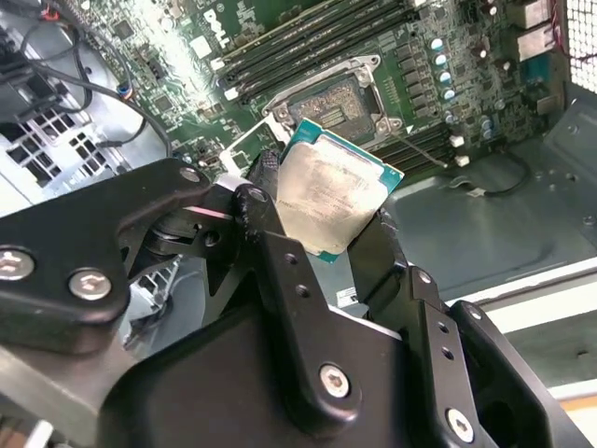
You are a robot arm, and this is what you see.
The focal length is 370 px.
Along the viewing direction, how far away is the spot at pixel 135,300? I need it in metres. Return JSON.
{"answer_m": 0.328}
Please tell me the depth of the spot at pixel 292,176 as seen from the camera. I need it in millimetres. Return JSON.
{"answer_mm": 139}
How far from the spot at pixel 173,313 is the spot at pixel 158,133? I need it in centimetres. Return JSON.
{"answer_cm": 17.6}
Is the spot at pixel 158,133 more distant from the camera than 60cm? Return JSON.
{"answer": false}
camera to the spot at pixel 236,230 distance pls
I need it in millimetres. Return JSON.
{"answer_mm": 105}
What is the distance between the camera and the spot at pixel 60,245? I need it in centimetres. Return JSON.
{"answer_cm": 6.4}
